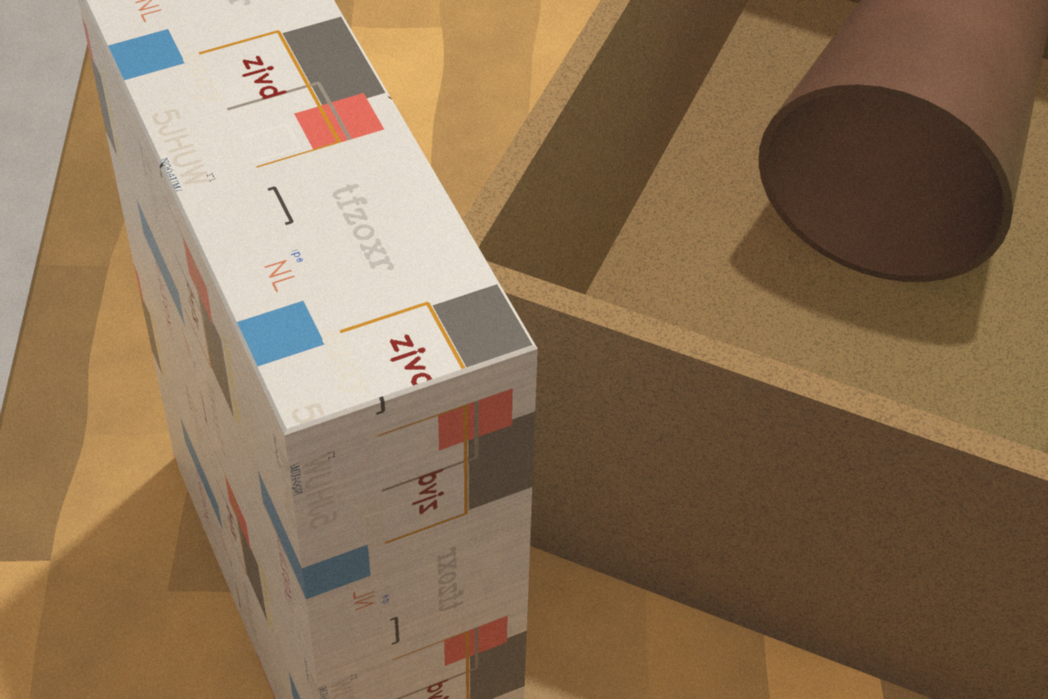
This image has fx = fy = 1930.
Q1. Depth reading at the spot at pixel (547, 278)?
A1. roughly 0.624 meters

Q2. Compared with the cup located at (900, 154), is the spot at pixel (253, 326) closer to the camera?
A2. yes

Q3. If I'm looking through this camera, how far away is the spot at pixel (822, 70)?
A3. roughly 0.649 meters

